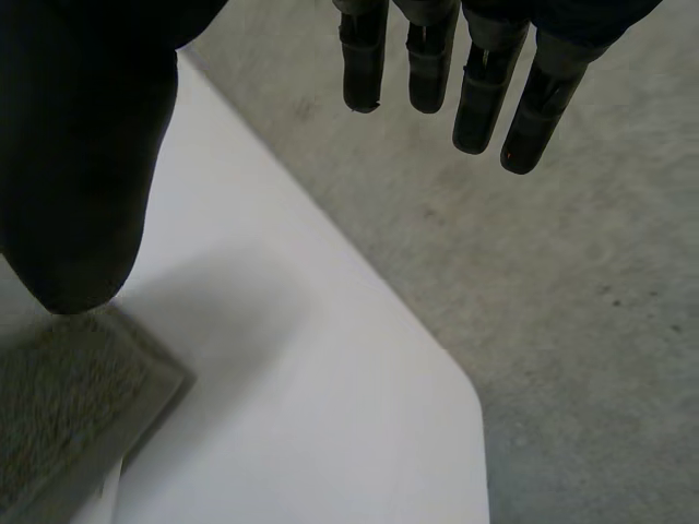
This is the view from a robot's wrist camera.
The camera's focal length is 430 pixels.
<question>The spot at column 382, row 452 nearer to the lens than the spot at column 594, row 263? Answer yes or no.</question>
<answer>yes</answer>
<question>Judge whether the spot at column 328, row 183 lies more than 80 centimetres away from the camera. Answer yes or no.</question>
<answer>no</answer>
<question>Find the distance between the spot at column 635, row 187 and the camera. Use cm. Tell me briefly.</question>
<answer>Roughly 48.0 centimetres.</answer>
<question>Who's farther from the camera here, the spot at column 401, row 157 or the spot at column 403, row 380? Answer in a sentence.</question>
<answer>The spot at column 401, row 157 is further.</answer>
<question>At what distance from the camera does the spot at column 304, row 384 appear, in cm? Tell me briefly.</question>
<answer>Approximately 32.2 centimetres.</answer>
